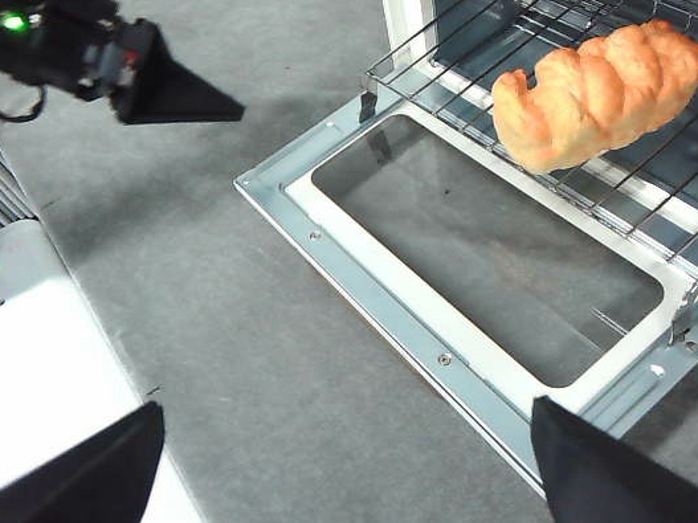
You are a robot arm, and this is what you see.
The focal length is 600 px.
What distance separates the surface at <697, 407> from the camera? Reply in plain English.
The surface at <697, 407> is at a depth of 32.0 centimetres.
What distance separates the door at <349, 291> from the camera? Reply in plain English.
The door at <349, 291> is at a depth of 37.7 centimetres.
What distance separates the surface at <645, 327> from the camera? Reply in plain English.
The surface at <645, 327> is at a depth of 34.2 centimetres.
